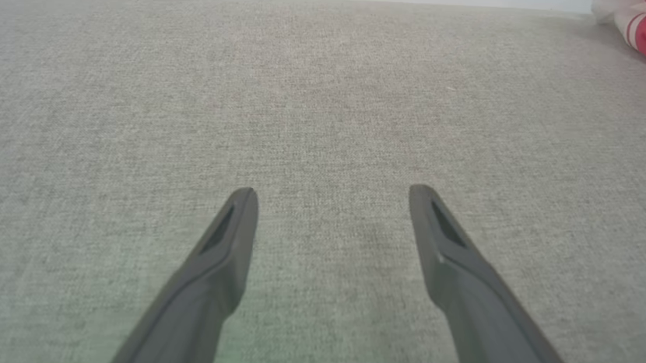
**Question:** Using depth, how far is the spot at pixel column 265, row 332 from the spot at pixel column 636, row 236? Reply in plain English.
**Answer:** About 14.6 centimetres, straight-line.

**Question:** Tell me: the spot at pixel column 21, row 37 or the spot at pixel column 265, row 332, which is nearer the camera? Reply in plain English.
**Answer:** The spot at pixel column 265, row 332, it seems.

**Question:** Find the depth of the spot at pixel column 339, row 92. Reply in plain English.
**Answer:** 20.1 centimetres from the camera.

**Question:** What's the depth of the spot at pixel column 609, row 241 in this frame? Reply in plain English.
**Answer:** Depth: 14.6 centimetres.

